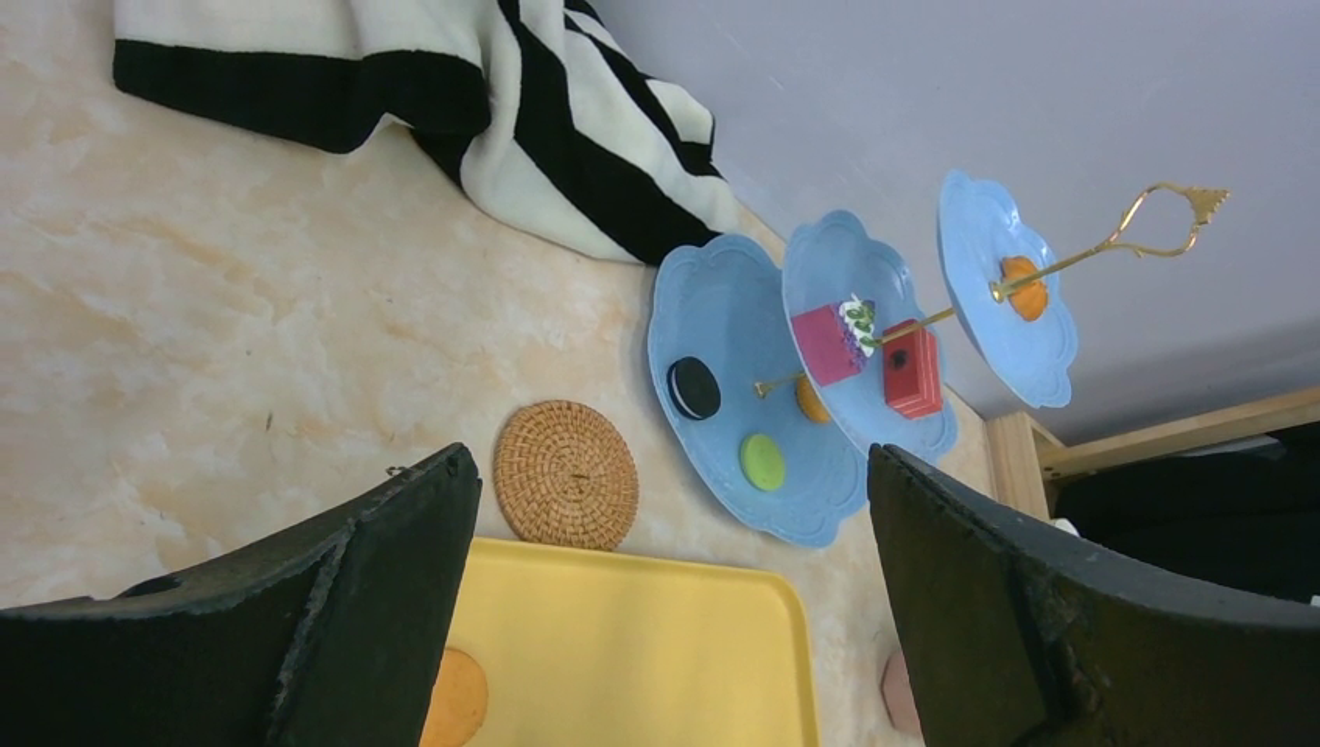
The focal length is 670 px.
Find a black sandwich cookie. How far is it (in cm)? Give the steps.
Position in the image: (695, 388)
Endpoints: (679, 360), (707, 417)
Size in pixels = √((707 − 679)² + (417 − 360)²) = 64 px
Real size ≈ 4.6 cm
Depth = focal length × real size / size in pixels = 670 × 4.6 / 64 = 48.2 cm
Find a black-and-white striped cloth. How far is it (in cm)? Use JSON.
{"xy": [565, 139], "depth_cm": 43.0}
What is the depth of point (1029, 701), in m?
0.082
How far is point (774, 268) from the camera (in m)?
0.602
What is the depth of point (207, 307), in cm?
30.3
